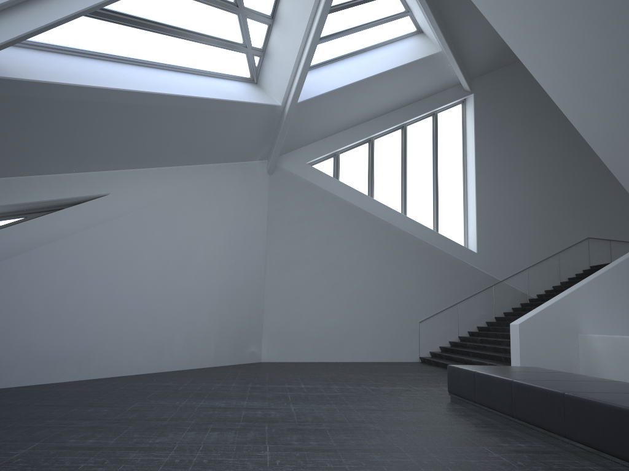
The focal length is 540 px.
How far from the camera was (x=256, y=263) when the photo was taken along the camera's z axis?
15.7 meters

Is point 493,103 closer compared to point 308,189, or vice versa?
point 308,189

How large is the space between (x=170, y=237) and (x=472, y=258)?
1083 centimetres

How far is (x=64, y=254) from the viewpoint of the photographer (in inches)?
391

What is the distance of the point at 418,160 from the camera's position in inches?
760

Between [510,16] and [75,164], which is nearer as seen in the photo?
[75,164]

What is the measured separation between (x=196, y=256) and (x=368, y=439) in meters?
8.51

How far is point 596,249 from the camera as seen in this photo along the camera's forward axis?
2098 cm

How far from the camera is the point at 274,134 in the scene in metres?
15.6

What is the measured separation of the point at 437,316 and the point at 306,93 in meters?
8.34

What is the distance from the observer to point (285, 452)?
16.5 ft

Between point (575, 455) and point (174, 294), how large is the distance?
9.31 meters

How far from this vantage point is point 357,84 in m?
16.1

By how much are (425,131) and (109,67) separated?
39.9ft

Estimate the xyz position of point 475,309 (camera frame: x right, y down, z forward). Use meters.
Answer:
(5.50, 2.53, 18.59)

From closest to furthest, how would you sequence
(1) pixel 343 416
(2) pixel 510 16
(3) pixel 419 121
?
(1) pixel 343 416
(2) pixel 510 16
(3) pixel 419 121

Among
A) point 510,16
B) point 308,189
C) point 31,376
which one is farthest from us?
point 308,189

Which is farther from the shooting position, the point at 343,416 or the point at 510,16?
the point at 510,16

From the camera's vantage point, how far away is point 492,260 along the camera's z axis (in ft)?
62.8

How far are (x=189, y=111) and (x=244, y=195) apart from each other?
3.81 m

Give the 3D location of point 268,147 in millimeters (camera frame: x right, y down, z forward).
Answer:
(-1357, -2579, 15939)

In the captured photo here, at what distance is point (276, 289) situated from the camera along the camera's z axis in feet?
52.9

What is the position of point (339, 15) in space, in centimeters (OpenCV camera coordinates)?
(70, -610, 1505)
